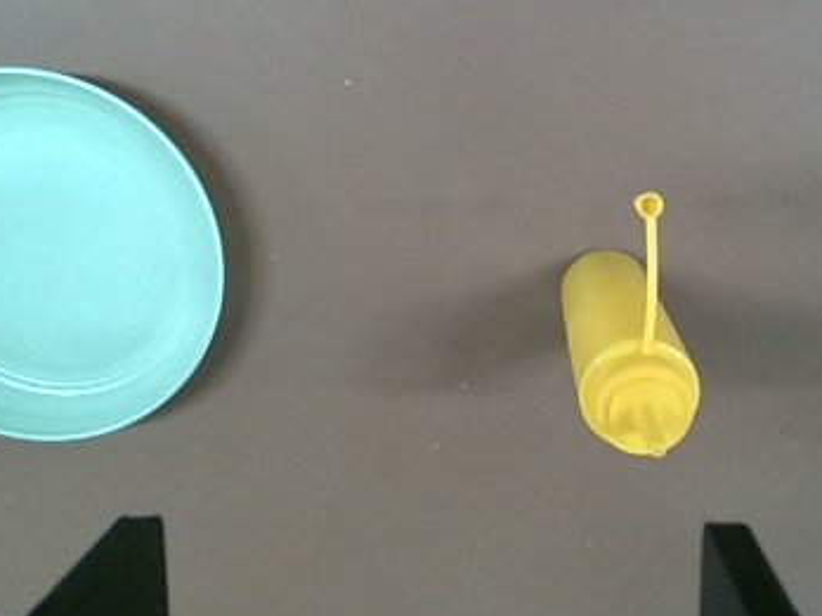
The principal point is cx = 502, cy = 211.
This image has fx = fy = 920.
**Give the 3D coordinates of the yellow squeeze bottle relative to the camera origin, in m, with the axis convention x right, y down, z forward.**
(0.050, 0.062, 0.349)

